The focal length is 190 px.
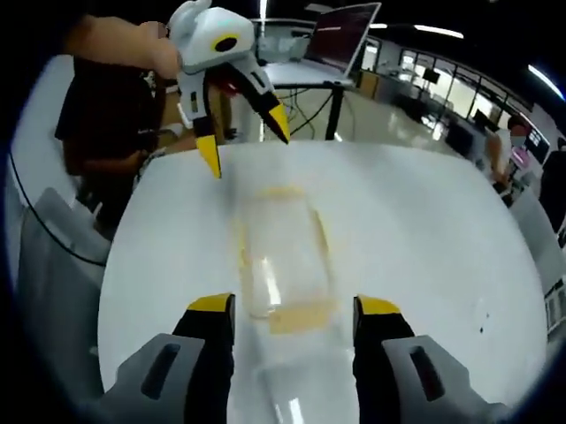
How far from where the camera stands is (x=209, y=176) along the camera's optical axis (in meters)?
0.32

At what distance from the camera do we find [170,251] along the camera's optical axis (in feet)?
0.71

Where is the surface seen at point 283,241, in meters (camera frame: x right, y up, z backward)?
(-0.009, -0.035, -0.241)

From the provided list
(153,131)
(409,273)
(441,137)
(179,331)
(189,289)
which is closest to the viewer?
(179,331)

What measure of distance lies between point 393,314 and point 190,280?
21.3 centimetres

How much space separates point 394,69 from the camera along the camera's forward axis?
124.00 inches

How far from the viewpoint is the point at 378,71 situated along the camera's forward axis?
3455 millimetres

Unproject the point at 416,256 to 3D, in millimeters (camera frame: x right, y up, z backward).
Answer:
(189, -63, -233)

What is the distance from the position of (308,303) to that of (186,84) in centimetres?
27.7

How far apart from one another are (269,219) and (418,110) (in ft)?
16.50

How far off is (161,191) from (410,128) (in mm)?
4046

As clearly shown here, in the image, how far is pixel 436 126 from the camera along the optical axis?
3.02m

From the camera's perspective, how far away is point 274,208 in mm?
276

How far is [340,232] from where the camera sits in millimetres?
255

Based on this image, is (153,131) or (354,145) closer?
(354,145)

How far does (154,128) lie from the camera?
2.093ft

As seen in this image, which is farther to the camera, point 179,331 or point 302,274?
point 302,274
